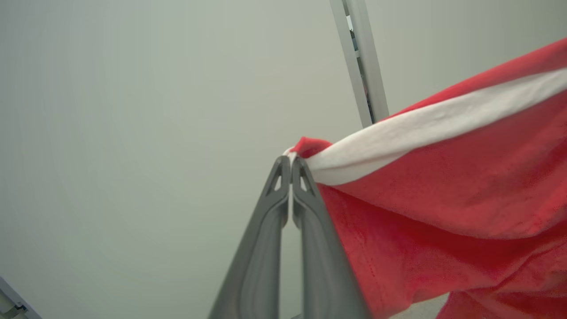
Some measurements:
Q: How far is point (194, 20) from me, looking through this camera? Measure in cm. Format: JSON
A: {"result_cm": 45.3}
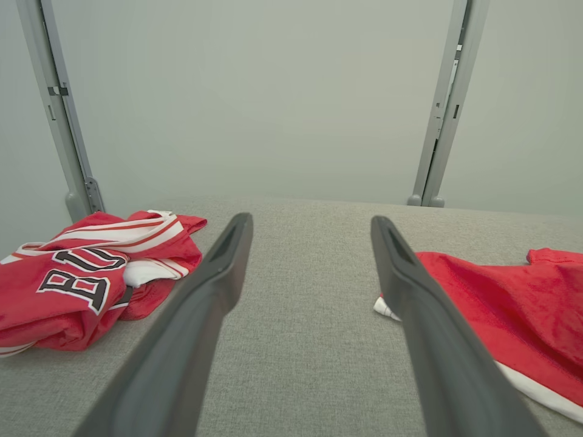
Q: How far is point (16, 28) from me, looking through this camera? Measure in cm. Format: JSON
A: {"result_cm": 56.9}
